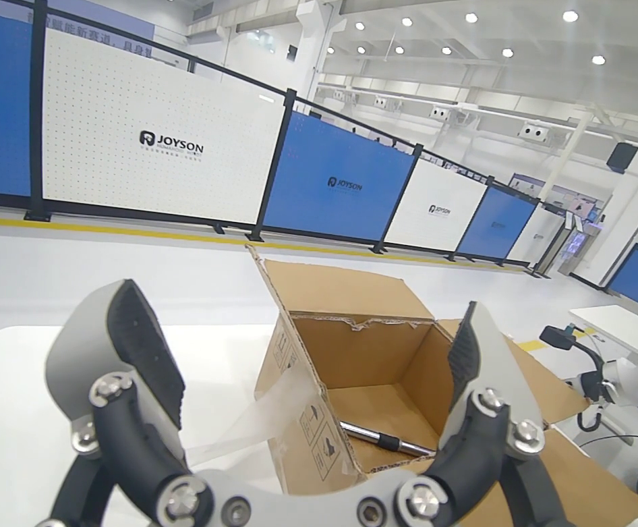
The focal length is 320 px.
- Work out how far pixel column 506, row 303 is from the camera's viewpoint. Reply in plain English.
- Pixel column 506, row 303 sits 11.6 feet from the camera.
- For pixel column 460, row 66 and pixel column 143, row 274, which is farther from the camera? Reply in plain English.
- Comparing pixel column 143, row 274 and pixel column 460, row 66, the more distant object is pixel column 460, row 66.
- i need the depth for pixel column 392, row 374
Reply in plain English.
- Pixel column 392, row 374 appears at a camera distance of 2.0 feet.
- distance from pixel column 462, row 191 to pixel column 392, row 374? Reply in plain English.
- The 3D distance between pixel column 462, row 191 and pixel column 392, row 374 comes to 12.7 feet.
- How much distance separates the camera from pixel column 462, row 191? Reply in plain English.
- Judging by eye, pixel column 462, row 191 is 13.0 feet from the camera.
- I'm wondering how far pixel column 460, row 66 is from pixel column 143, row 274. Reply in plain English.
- distance from pixel column 143, row 274 to pixel column 460, row 66 is roughly 28.1 feet
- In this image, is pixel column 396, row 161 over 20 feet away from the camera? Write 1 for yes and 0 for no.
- 0
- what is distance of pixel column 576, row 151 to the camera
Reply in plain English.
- Along the camera's viewing axis, pixel column 576, row 151 is 23.3 feet out.
